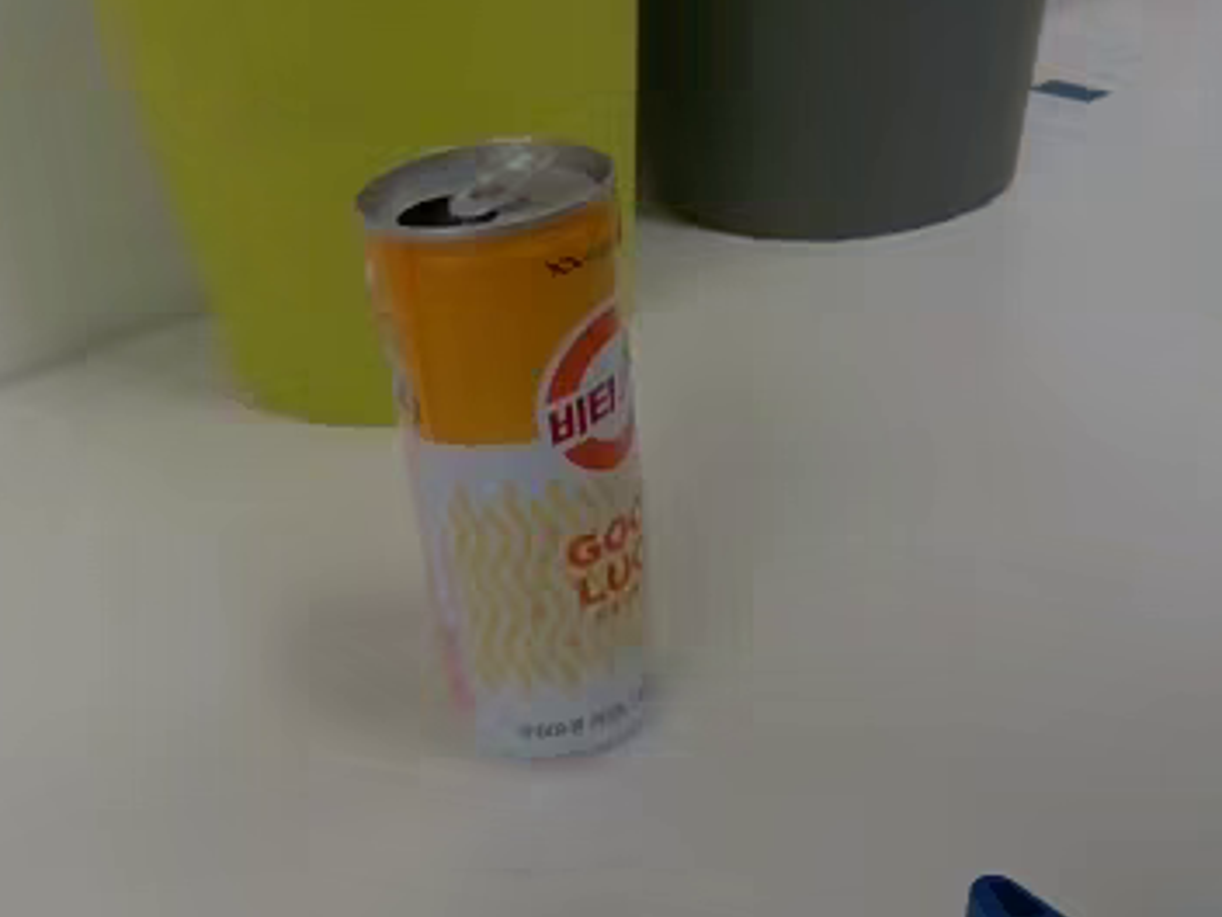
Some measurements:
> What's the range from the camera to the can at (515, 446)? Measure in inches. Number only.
10.8
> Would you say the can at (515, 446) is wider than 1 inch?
yes
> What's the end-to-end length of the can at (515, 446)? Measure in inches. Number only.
5.4
